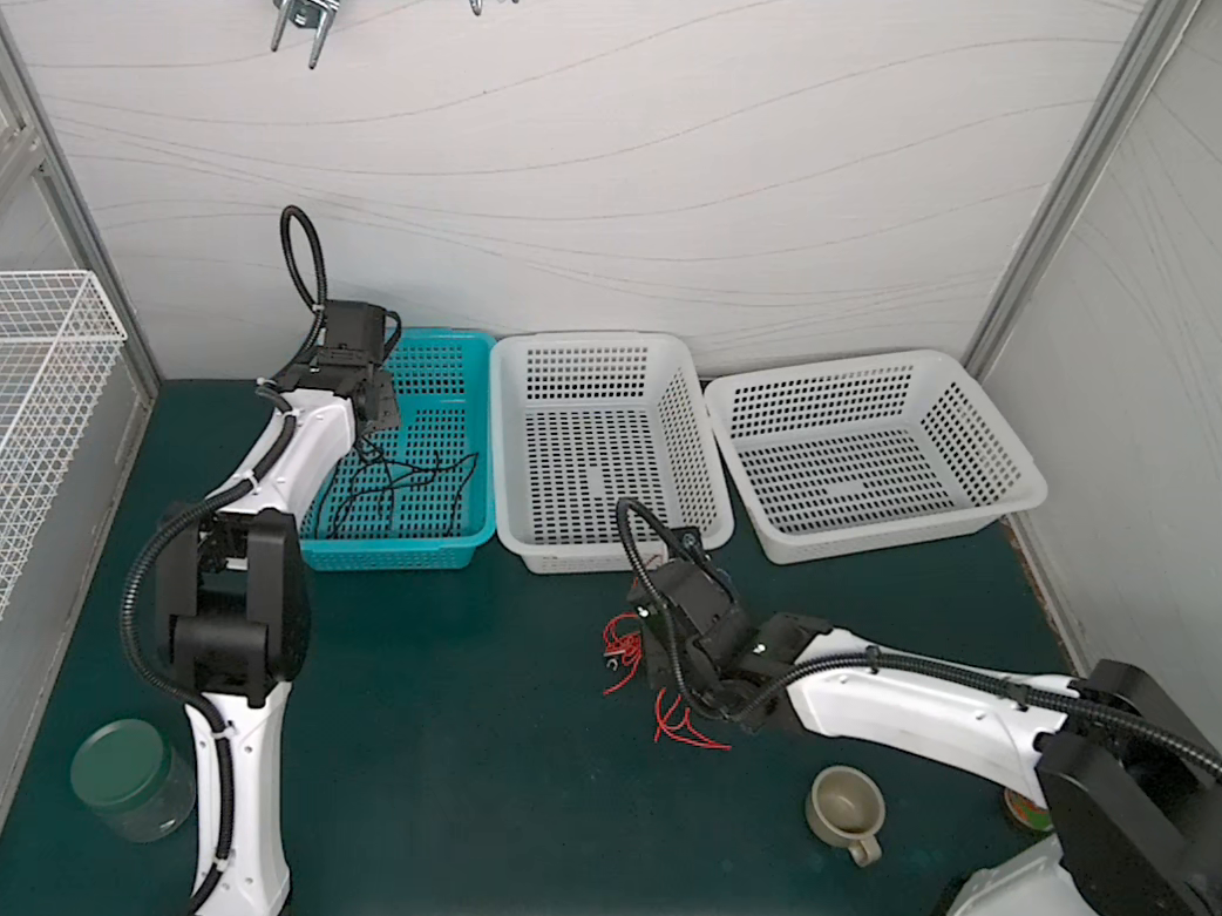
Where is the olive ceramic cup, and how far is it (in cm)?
(846, 806), 85.5 cm
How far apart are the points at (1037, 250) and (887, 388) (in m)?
0.264
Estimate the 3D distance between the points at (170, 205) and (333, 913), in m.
0.823
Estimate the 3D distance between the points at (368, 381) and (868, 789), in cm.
61.6
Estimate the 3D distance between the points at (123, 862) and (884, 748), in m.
0.712
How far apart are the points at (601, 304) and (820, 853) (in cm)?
72.4
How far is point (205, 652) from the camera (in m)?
0.599
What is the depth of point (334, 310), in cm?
83.5
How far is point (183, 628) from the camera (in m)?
0.597
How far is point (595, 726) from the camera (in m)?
0.922
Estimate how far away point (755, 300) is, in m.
1.188
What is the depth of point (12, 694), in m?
0.929
